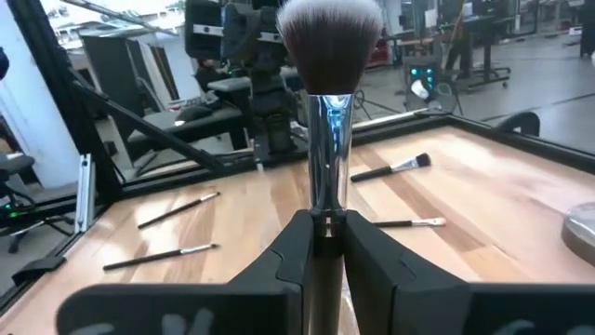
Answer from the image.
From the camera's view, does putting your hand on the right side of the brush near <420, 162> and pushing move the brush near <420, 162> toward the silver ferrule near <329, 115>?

Yes

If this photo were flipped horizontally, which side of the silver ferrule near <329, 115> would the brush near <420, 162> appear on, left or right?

Left

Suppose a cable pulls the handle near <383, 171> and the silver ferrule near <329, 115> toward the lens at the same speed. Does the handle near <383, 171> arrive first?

No

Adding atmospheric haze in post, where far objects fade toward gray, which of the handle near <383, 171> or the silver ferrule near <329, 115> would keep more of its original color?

The silver ferrule

